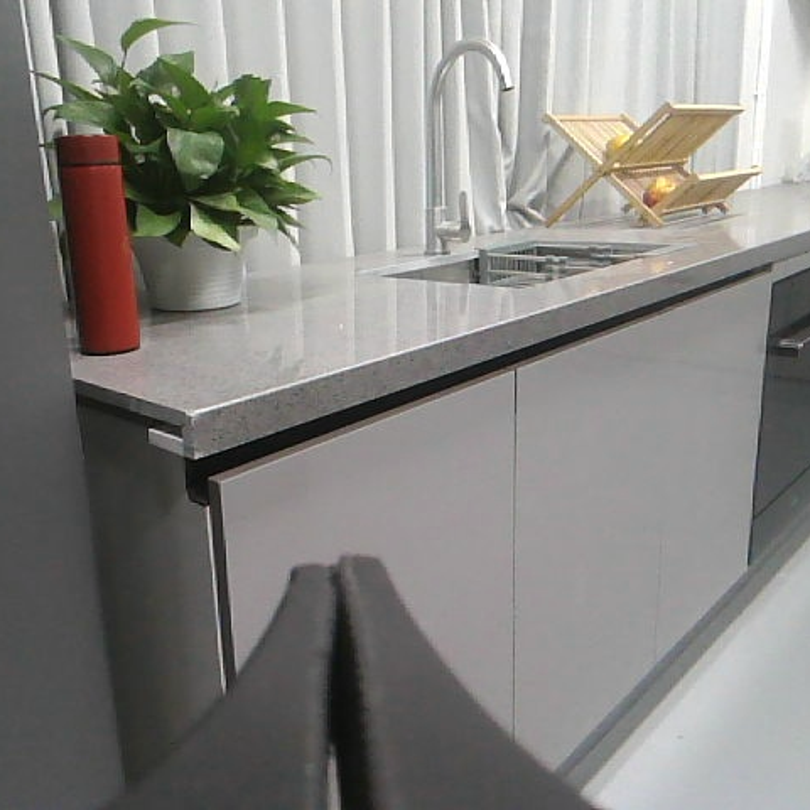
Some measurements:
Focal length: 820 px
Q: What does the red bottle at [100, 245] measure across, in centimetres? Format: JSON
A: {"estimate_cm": 6.2}
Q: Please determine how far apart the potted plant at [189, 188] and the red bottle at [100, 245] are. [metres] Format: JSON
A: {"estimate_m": 0.188}
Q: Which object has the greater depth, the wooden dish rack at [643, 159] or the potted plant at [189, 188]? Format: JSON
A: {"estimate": "wooden dish rack"}
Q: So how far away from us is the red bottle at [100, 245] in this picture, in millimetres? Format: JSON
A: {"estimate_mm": 839}
